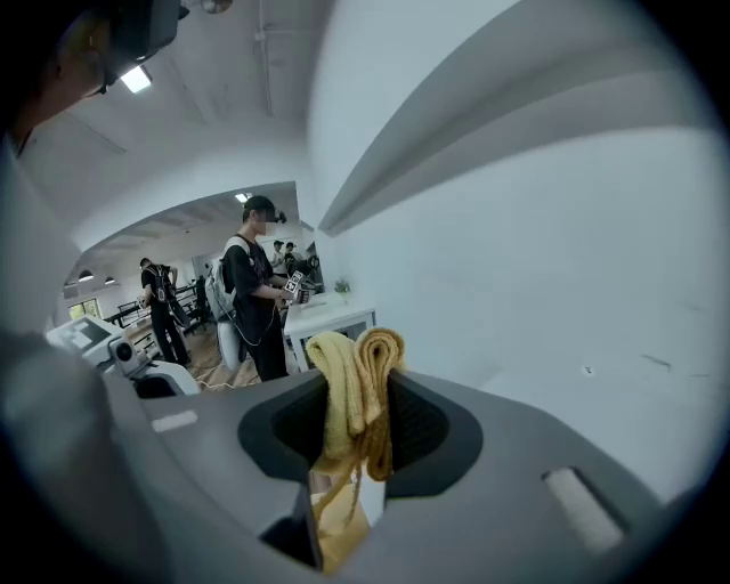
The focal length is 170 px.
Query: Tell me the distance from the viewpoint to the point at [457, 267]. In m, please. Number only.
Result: 0.474
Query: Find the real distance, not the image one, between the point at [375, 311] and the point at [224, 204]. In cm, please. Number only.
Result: 541.8
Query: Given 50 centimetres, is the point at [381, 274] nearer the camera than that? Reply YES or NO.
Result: NO
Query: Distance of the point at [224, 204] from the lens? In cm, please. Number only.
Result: 377.3
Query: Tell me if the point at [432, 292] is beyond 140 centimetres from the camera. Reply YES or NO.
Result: NO
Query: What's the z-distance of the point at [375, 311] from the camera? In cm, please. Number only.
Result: 119.7
